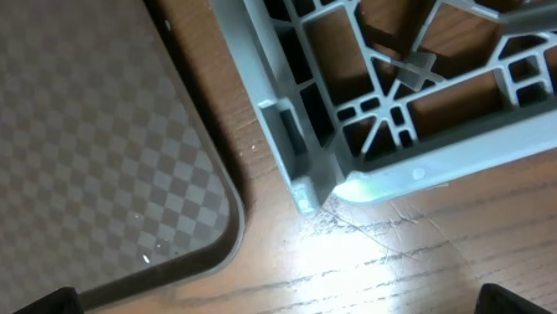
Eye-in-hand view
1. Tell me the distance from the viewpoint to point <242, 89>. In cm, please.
That's 25.1 cm.
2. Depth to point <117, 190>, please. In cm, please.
Its depth is about 28.5 cm.
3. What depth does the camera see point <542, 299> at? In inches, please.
The depth is 9.7 in.
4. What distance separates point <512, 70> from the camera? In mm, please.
209 mm from the camera.
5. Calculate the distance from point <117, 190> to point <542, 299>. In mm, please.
Around 289 mm.
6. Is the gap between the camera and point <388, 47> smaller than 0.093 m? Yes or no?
No
